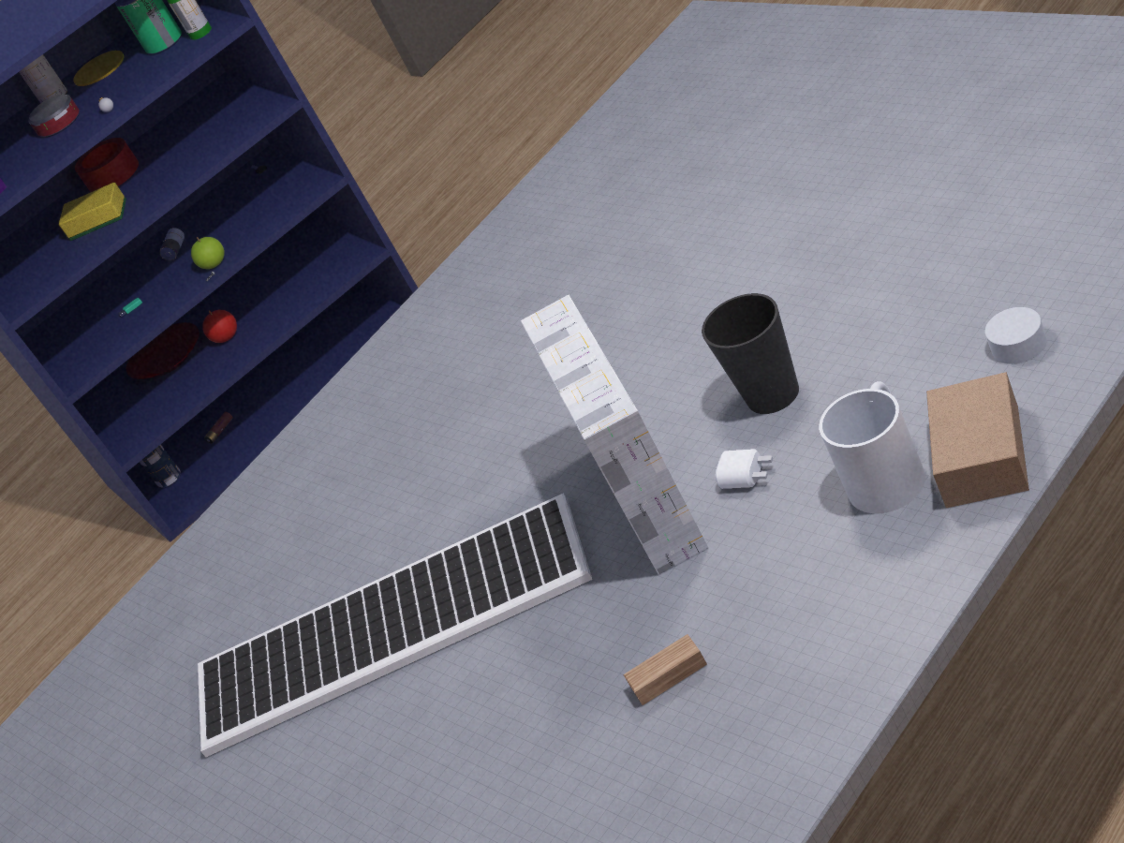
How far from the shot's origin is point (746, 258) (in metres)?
2.063

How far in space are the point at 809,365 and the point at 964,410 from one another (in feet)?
0.803

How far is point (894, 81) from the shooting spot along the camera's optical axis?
2.208 m

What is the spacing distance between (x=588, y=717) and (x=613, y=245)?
28.96 inches

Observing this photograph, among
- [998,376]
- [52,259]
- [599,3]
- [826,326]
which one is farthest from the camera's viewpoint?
[599,3]

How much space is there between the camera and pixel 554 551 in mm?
1809

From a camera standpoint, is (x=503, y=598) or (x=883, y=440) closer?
(x=883, y=440)

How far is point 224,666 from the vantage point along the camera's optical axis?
1883 millimetres

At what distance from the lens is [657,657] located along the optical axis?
1635mm

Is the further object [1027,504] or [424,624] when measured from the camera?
[424,624]

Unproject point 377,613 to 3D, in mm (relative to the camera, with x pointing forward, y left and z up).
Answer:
(1846, 191, -197)

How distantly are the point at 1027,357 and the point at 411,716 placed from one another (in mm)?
695

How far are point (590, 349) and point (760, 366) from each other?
0.188 meters

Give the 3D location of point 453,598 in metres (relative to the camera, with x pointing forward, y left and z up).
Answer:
(1.814, 0.110, -0.180)

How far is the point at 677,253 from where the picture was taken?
2.127 meters

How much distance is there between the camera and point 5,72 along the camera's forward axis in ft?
9.643

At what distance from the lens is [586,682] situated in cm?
167.9
